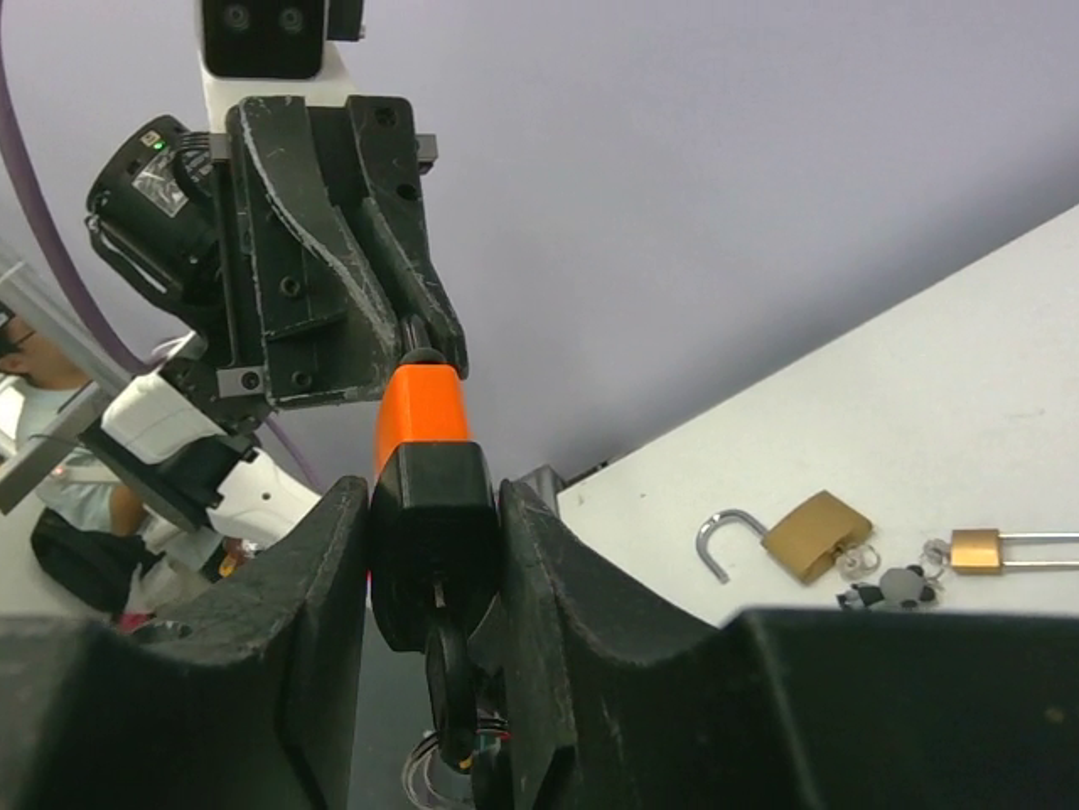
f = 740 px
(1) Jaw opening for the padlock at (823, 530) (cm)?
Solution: 4.7 centimetres
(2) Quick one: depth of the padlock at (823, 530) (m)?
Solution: 0.549 metres
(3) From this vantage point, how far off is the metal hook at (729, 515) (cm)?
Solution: 64.1 centimetres
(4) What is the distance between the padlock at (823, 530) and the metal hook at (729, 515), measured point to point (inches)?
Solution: 3.9 inches
